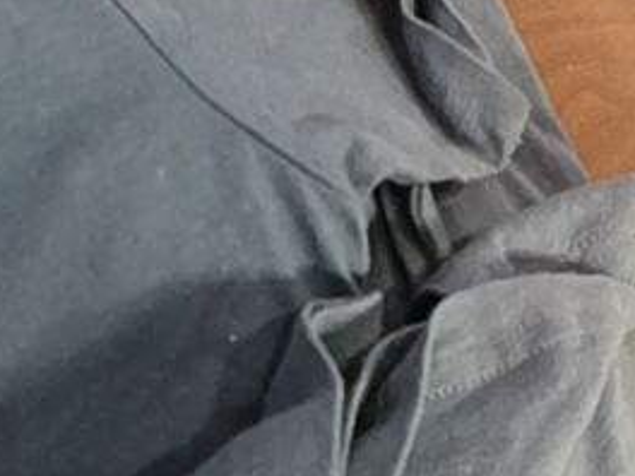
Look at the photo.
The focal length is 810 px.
the spot at pixel column 150, row 344–the spot at pixel column 441, row 27 distance (millimeters): 137
sensor-to-spot at pixel column 150, row 344 distance (millimeters): 148
the spot at pixel column 624, row 251 camera range (millimeters): 215
3D dist the spot at pixel column 200, row 306 to the spot at pixel column 438, row 344 (millimeters): 54
point-to-point distance the spot at pixel column 419, row 400–the spot at pixel column 624, row 251 (millimeters): 87
the spot at pixel column 198, row 150 or the spot at pixel column 441, row 27 farther away: spot at pixel column 441, row 27
range to the spot at pixel column 200, row 306 (millimeters): 157
depth of the spot at pixel column 438, row 344 (millimeters): 176
